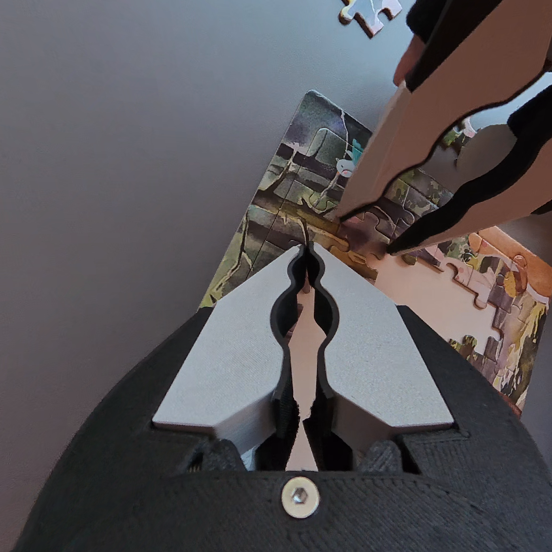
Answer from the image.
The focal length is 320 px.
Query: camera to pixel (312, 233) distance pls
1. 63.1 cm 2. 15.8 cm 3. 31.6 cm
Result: 2. 15.8 cm
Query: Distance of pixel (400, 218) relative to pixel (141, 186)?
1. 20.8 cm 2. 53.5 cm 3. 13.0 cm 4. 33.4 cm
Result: 3. 13.0 cm
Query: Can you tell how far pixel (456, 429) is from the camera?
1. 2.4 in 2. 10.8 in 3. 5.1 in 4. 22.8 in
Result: 1. 2.4 in
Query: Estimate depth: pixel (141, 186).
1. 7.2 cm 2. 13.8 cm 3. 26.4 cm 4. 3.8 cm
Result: 2. 13.8 cm
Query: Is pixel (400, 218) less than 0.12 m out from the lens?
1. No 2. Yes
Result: 1. No
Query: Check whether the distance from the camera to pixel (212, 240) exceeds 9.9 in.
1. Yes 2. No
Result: 2. No
